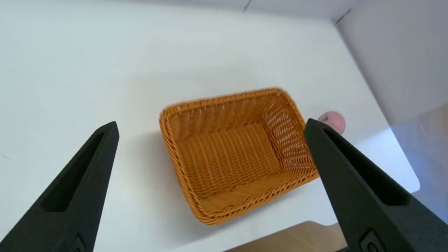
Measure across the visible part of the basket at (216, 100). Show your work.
Real span ≈ 20.3 cm
Opposite edges: (221, 95), (261, 205)
Span in the image = sqrt((261 - 221)^2 + (205 - 95)^2) = 117 px
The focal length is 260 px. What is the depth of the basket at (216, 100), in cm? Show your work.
Distance from the camera = focal length * real span / span in the image = 260 * 20.3 / 117 = 45.1 cm
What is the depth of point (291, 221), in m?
0.54
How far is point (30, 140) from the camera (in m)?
0.41
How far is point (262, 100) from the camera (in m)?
0.53
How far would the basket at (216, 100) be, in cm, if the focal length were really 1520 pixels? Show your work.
Distance from the camera = focal length * real span / span in the image = 1520 * 20.3 / 117 = 263.7 cm
